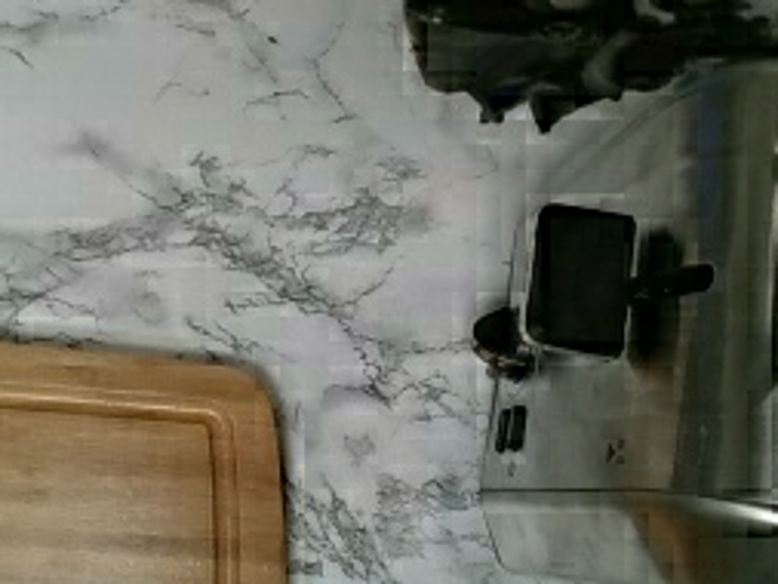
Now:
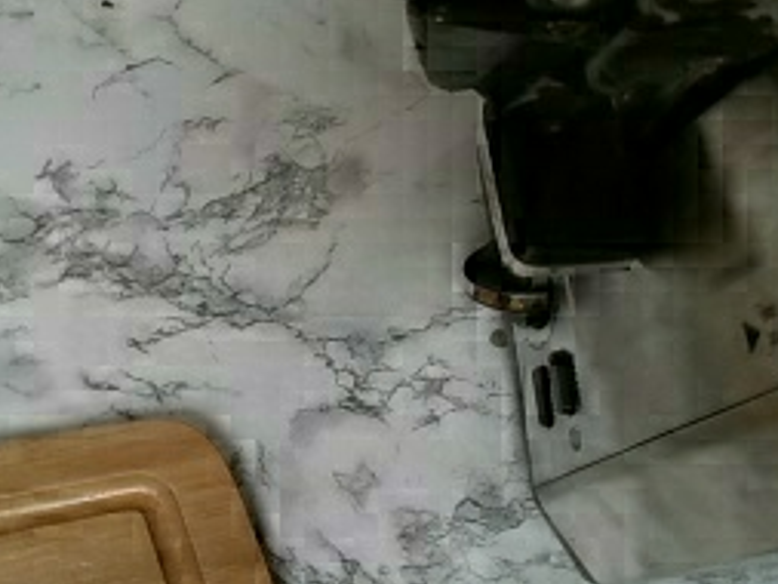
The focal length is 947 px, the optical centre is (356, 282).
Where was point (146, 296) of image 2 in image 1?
[245, 272]
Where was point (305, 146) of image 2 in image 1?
[390, 187]
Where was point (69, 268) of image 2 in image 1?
[196, 237]
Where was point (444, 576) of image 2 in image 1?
[401, 529]
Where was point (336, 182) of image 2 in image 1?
[405, 222]
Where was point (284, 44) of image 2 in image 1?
[396, 103]
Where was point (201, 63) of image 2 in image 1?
[330, 103]
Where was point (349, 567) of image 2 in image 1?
[336, 503]
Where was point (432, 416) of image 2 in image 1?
[426, 415]
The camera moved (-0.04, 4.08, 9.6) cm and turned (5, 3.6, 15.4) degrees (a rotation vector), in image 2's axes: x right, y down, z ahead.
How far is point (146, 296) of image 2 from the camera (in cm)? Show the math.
Same point in image 1: (245, 272)
Lens distortion: small
Corrected for the turn = (245, 272) rotated by (-5, -3.6, -15.4) degrees = (197, 392)
Parallax in y = 392 − 296 = 96 px
Pixels from centre = 392 − 282 = 110 px
Depth = (focal length × move down − pixels from centre × move ahead) / parallax = (947 × 4.08 − 110 × 9.6) / 96 = (3863.76 − 1056) / 96 = 2807.76 / 96 = 29.2 cm
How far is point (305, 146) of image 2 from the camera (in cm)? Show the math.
Same point in image 1: (390, 187)
Lens distortion: small
Corrected for the turn = (390, 187) rotated by (-5, -3.6, -15.4) degrees = (316, 271)
Parallax in y = 271 − 146 = 125 px
Pixels from centre = 271 − 282 = -11 px
Depth = (focal length × move down − pixels from centre × move ahead) / parallax = (947 × 4.08 − (-11) × 9.6) / 125 = (3863.76 − (-105.6)) / 125 = 3969.36 / 125 = 31.8 cm
